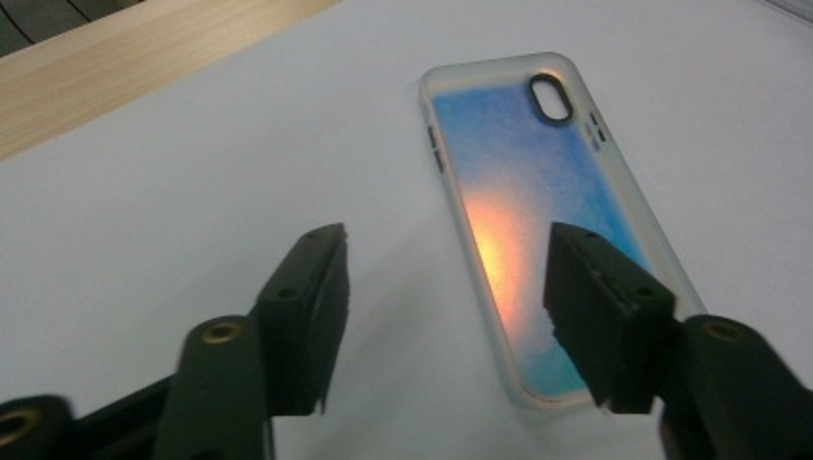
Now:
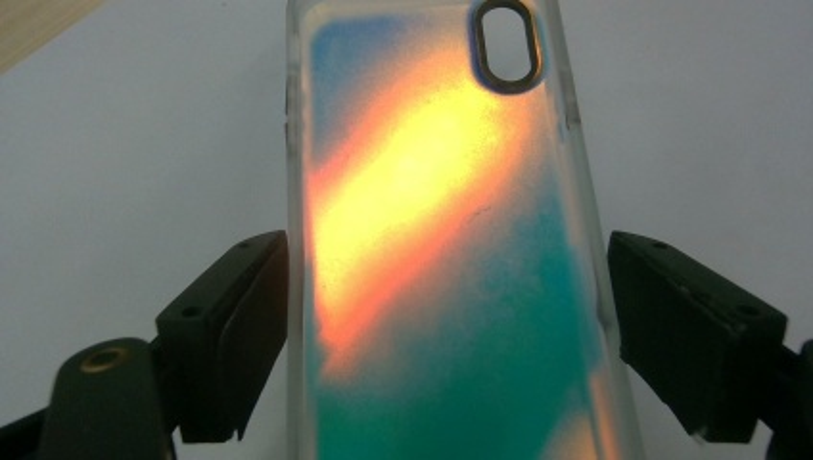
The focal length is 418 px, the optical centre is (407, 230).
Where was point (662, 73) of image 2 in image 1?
[744, 132]
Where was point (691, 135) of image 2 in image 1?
[776, 181]
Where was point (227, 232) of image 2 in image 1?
[383, 221]
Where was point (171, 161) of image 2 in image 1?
[331, 158]
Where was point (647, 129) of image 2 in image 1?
[739, 173]
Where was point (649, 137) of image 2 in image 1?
[741, 179]
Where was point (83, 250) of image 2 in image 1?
[249, 223]
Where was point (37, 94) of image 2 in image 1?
[212, 94]
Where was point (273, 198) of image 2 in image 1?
[423, 196]
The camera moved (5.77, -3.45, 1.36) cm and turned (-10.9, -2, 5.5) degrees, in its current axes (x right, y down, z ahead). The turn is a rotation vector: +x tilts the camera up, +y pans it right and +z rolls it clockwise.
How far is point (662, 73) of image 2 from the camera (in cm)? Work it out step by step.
In image 1: (744, 132)
Lens distortion: small
Without the rotation = (744, 132) rotated by (10.9, 2, -5.5) degrees = (780, 1)
Parallax in x = 780 - 662 = 118 px
Pixels from centre = 780 - 407 = 373 px
Depth = (focal length × move right - pixels from centre × move ahead) / parallax = (418 × 5.77 - 373 × 1.36) / 118 = (2411.86 - 507.28) / 118 = 1904.58 / 118 = 16.1 cm
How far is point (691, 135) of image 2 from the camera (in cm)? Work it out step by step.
In image 1: (776, 181)
Lens distortion: small
Without the rotation = (776, 181) rotated by (10.9, 2, -5.5) degrees = (812, 55)
Parallax in x = 812 - 691 = 121 px
Pixels from centre = 812 - 407 = 405 px
Depth = (focal length × move right - pixels from centre × move ahead) / parallax = (418 × 5.77 - 405 × 1.36) / 121 = (2411.86 - 550.8) / 121 = 1861.06 / 121 = 15.4 cm
